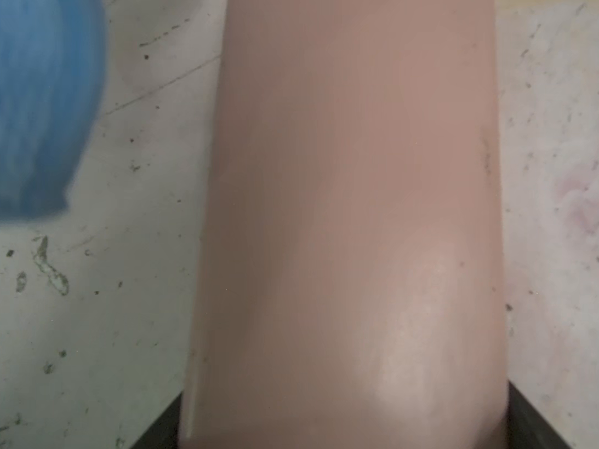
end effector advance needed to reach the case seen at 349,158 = 1.4 cm.
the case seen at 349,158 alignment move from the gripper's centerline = Right: 0.1 cm / up: 5.8 cm.
